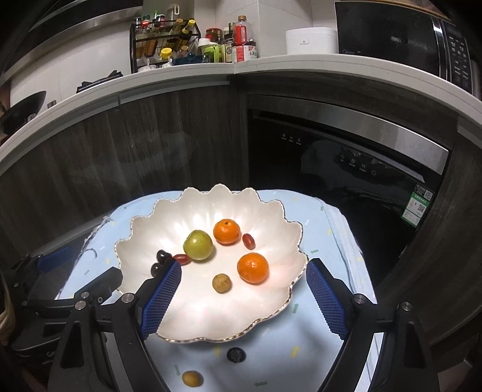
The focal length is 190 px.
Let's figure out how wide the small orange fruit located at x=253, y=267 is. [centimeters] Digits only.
4.3

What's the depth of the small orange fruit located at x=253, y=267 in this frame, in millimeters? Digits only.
239

